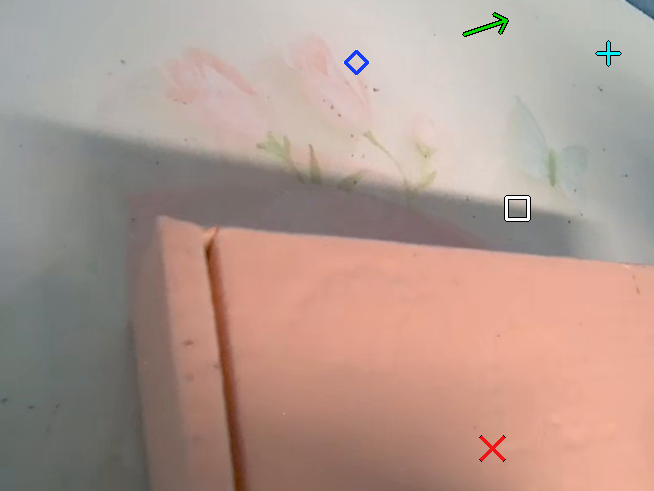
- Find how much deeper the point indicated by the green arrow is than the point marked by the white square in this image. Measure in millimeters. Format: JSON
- {"value_mm": 42}
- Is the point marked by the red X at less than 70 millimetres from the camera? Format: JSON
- {"value": false}
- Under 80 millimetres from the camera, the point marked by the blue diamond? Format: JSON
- {"value": false}
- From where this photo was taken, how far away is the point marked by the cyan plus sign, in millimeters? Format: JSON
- {"value_mm": 278}
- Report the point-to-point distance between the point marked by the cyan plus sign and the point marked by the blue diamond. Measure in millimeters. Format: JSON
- {"value_mm": 156}
